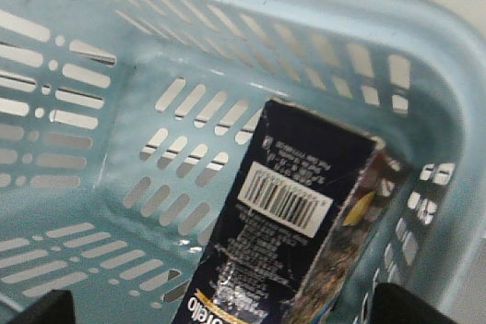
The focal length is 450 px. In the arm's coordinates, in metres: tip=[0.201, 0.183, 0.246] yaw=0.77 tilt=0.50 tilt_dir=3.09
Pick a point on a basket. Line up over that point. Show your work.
Basket: pixel (89, 125)
Spot straight below the gripper: (259, 292)
Offset right in the image ≈ -0.171 m
Offset up in the image ≈ 0.088 m
Image right, in the arm's axes = (cos(yaw), sin(yaw)) = (cos(0.77), sin(0.77)) = (0.718, 0.696)
Image up, in the arm's axes = (-sin(yaw), cos(yaw)) = (-0.696, 0.718)
Move = offset right × image right + offset up × image up = -0.171 × (0.718, 0.696) + 0.088 × (-0.696, 0.718) = (-0.184, -0.056) m
Goal = tip + move = (0.201, 0.183) + (-0.184, -0.056) = (0.017, 0.127) m
Distance to move = √((-0.184)² + (-0.056)²) = 0.192 m
Lined up before moving (within 0.02 m)? 0.192 ≥ 0.02, so no
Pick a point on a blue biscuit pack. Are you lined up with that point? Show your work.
Blue biscuit pack: pixel (315, 180)
Spot straight below the gripper: (259, 292)
Offset right in the image ≈ 0.018 m
Offset up in the image ≈ 0.039 m
Image right, in the arm's axes = (cos(yaw), sin(yaw)) = (cos(0.77), sin(0.77)) = (0.718, 0.696)
Image up, in the arm's axes = (-sin(yaw), cos(yaw)) = (-0.696, 0.718)
Move = offset right × image right + offset up × image up = 0.018 × (0.718, 0.696) + 0.039 × (-0.696, 0.718) = (-0.014, 0.041) m
Goal = tip + move = (0.201, 0.183) + (-0.014, 0.041) = (0.187, 0.224) m
Distance to move = √((-0.014)² + 0.041²) = 0.043 m
Lined up (within 0.02 m)? 0.043 ≥ 0.02, so no
